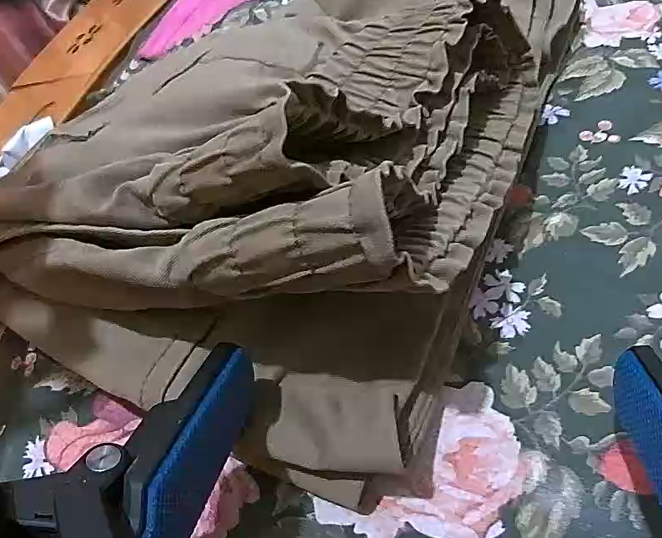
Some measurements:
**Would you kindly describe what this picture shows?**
The picture shows folded khaki-brown clothing with gathered edges on a dark green floral fabric, with blue-padded gripper fingers in the foreground and an orange-brown wooden piece at the top left.

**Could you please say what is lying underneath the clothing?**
A dark green fabric with a floral pattern is underneath the clothing.

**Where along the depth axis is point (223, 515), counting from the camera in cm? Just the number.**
11.3

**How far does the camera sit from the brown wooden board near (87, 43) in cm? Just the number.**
75.6

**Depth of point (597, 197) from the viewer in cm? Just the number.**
18.2

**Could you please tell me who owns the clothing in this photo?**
I'm afraid the photo can't tell us who owns the clothing.

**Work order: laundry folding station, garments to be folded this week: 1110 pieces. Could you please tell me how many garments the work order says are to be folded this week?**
The work order lists 1110 pieces to be folded this week.

